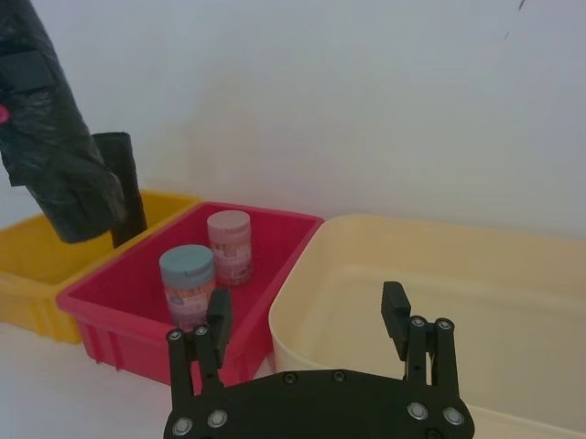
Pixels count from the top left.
Find the real distance, not the image one, between the garbage bag seen at (x=51, y=155) and pixel (x=315, y=414). A rough figure will do.
Answer: roughly 210 millimetres
Could you figure out which of pixel (x=323, y=397) and the garbage bag seen at (x=51, y=155) is farther away?
Answer: the garbage bag seen at (x=51, y=155)
If you measured from the camera, how much farther would pixel (x=174, y=143) be than pixel (x=104, y=326)? A rough figure will do.
Answer: roughly 265 millimetres
Estimate the true distance between pixel (x=163, y=43) and pixel (x=262, y=69). A rough figure will do.
Answer: roughly 150 millimetres
Depth comparison between pixel (x=262, y=69) and pixel (x=315, y=414): which is farther?
Answer: pixel (x=262, y=69)
camera distance: pixel (x=163, y=43) less than pixel (x=255, y=339)? True or false?
Answer: false
How far is it from pixel (x=104, y=326) over to pixel (x=323, y=397)? A rough figure will do.
Answer: roughly 234 millimetres
